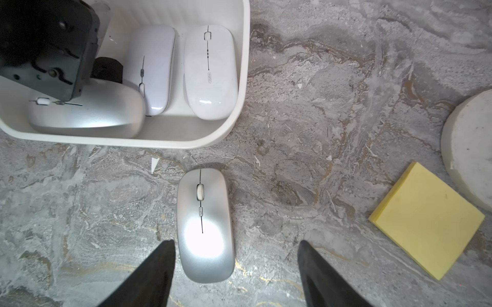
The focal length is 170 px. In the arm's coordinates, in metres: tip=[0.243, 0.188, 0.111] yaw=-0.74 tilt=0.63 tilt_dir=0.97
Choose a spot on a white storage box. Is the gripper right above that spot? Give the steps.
White storage box: pixel (241, 79)
Going straight down, the gripper lands at: (246, 215)
Offset right in the image ≈ 0.000 m
Offset up in the image ≈ 0.113 m
Image right, in the arm's axes = (cos(yaw), sin(yaw)) = (cos(-0.74), sin(-0.74)) = (0.738, -0.674)
Image up, in the arm's axes = (-sin(yaw), cos(yaw)) = (0.674, 0.738)
Move = offset right × image right + offset up × image up = 0.000 × (0.738, -0.674) + 0.113 × (0.674, 0.738) = (0.076, 0.083) m
Goal = tip + move = (0.243, 0.188) + (0.076, 0.083) = (0.319, 0.271) m
Length of the move = √(0.076² + 0.083²) = 0.113 m
Lined up (within 0.02 m)? 0.113 ≥ 0.02, so no
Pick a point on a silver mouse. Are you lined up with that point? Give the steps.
Silver mouse: pixel (88, 114)
Going straight down, the gripper lands at: (246, 215)
Offset right in the image ≈ -0.149 m
Offset up in the image ≈ 0.095 m
Image right, in the arm's axes = (cos(yaw), sin(yaw)) = (cos(-0.74), sin(-0.74)) = (0.738, -0.674)
Image up, in the arm's axes = (-sin(yaw), cos(yaw)) = (0.674, 0.738)
Move = offset right × image right + offset up × image up = -0.149 × (0.738, -0.674) + 0.095 × (0.674, 0.738) = (-0.046, 0.171) m
Goal = tip + move = (0.243, 0.188) + (-0.046, 0.171) = (0.197, 0.359) m
Length of the move = √((-0.046)² + 0.171²) = 0.177 m
Lined up (within 0.02 m)? 0.177 ≥ 0.02, so no
